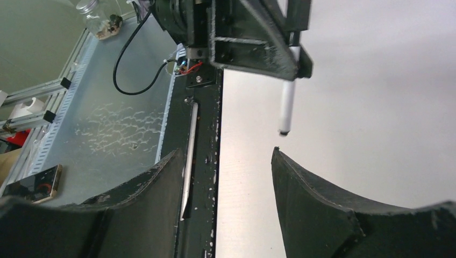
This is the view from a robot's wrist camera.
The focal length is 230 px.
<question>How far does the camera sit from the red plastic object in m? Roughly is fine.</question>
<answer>0.68 m</answer>
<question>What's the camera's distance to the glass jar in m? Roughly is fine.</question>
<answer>0.74 m</answer>
